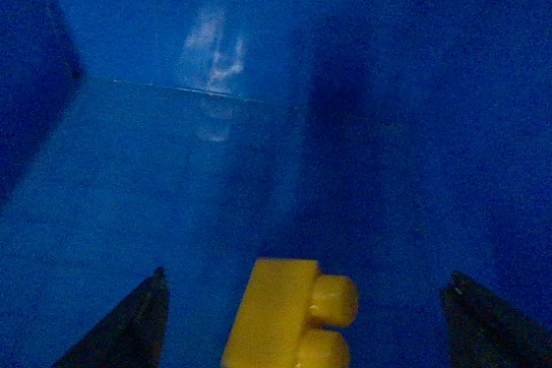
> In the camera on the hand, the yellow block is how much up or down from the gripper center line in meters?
0.076 meters down
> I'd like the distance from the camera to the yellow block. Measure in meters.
0.188 meters
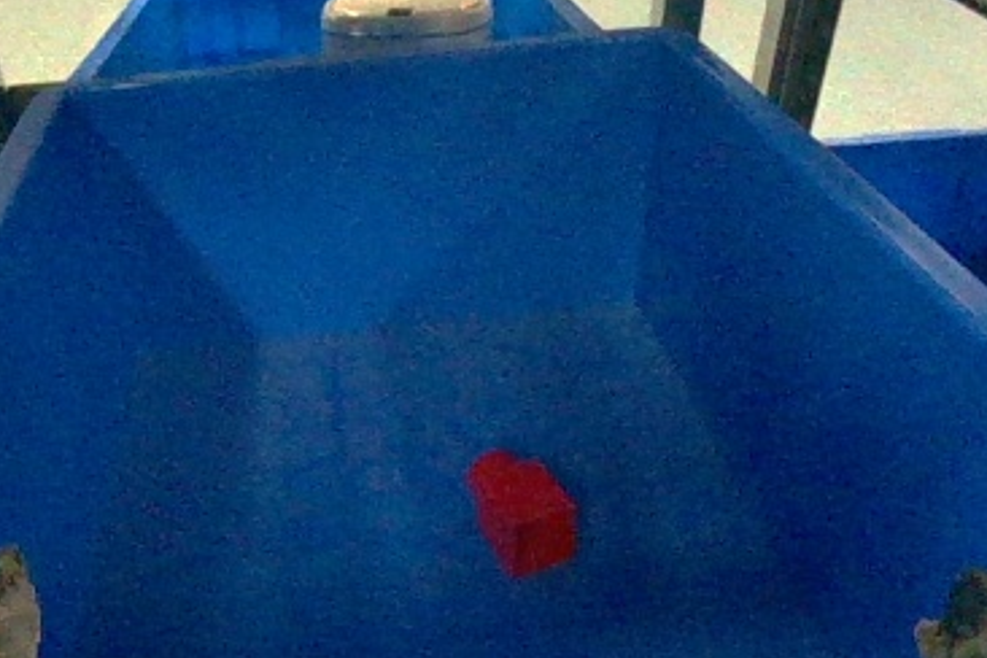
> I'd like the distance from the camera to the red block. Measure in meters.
0.477 meters
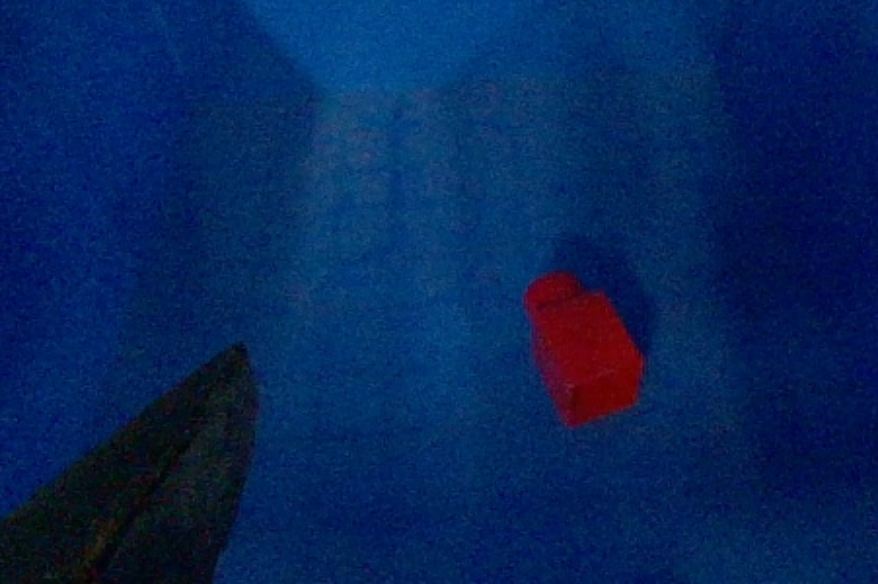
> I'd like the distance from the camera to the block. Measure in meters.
0.301 meters
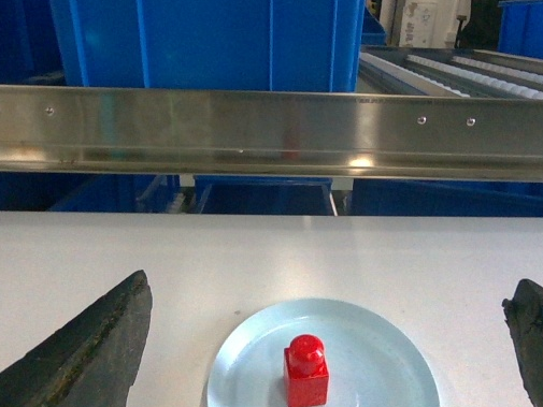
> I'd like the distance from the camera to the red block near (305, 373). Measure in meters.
0.327 meters
